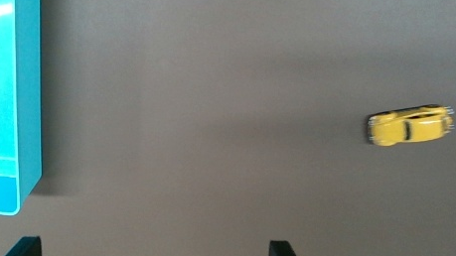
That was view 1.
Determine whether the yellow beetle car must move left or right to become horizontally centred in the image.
left
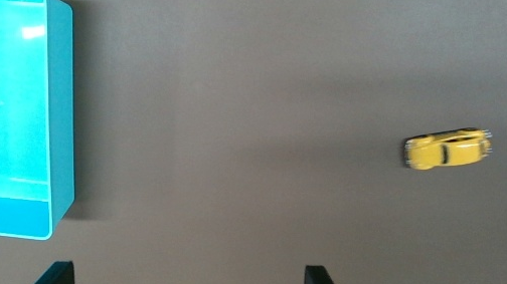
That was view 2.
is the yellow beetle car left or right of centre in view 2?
right
